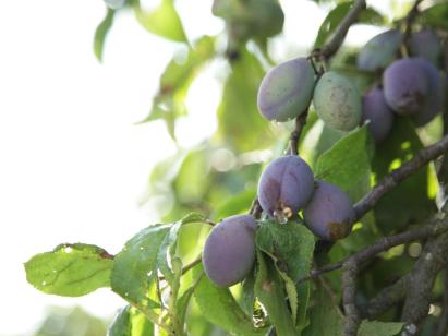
> How much extra distance from the camera does the green leaf at pixel (x=409, y=189) have compared with the thin twig at pixel (x=379, y=248)?
Relative to the camera, the green leaf at pixel (x=409, y=189) is deeper than the thin twig at pixel (x=379, y=248) by 171 mm.
> The plum at pixel (x=230, y=250) closer than 400 mm to the lens?
No
> Can you tell me which is farther away, the plum tree branch at pixel (x=411, y=168) or the surface at (x=173, y=79)?
Comparing how far the plum tree branch at pixel (x=411, y=168) and the surface at (x=173, y=79) are from the camera, the farther is the surface at (x=173, y=79).
> Calculate the distance from the surface at (x=394, y=296) to the plum tree branch at pixel (x=411, y=168).
The Euclidean distance from the surface at (x=394, y=296) to the plum tree branch at pixel (x=411, y=168) measures 83 mm.
> What's the z-distance of the surface at (x=285, y=264) from the camera?
The z-distance from the camera to the surface at (x=285, y=264) is 740 mm.
> How far away does the surface at (x=394, y=296) sit from the point where this was shot?
Looking through the camera, the surface at (x=394, y=296) is about 792 mm away.
